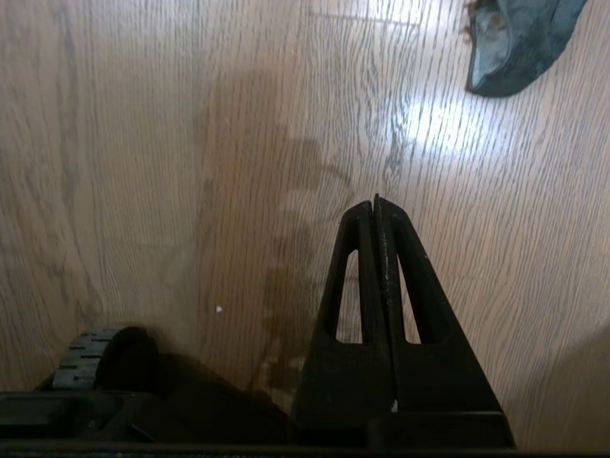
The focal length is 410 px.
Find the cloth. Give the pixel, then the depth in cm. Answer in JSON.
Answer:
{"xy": [514, 44], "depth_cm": 39.4}

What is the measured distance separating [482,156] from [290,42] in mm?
270

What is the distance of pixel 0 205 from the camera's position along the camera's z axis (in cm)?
57.6

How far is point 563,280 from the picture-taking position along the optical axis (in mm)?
520

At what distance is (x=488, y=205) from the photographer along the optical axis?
506 millimetres

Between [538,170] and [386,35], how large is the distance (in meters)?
0.250

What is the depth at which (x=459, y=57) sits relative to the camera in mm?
464

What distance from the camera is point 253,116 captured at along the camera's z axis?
0.509 metres

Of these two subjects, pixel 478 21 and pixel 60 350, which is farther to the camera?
pixel 60 350

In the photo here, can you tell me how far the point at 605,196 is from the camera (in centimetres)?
48.7

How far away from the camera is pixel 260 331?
58.4 cm

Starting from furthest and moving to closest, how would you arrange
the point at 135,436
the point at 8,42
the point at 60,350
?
the point at 60,350
the point at 8,42
the point at 135,436

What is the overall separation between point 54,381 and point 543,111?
65.3 cm

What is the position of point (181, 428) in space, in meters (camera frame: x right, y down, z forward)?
(-0.122, 0.197, 0.412)

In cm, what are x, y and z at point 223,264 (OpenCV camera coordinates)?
(-11.0, 4.7, 56.4)

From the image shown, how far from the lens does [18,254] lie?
23.33 inches

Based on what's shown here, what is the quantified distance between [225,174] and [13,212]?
0.978 ft

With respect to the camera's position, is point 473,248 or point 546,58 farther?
point 473,248
